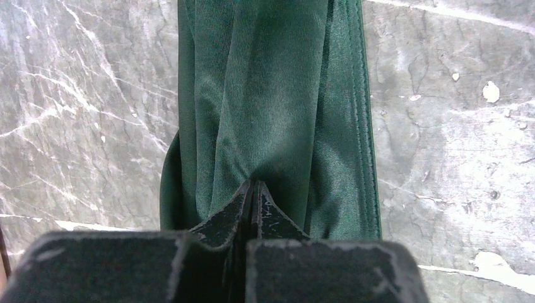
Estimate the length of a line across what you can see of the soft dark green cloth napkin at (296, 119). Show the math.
Physical size ≈ 10.8 cm
Opposite edges: (179, 119), (370, 119)
Size in the image = 370 - 179 = 191 px
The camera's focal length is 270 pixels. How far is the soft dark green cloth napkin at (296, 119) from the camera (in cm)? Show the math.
Depth = focal length × physical size / size in the image = 270 × 10.8 / 191 = 15.3 cm
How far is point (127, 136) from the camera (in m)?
0.19
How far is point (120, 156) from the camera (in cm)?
19.1
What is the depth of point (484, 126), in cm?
11.7
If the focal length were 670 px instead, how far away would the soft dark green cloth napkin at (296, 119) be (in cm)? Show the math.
Depth = focal length × physical size / size in the image = 670 × 10.8 / 191 = 37.9 cm
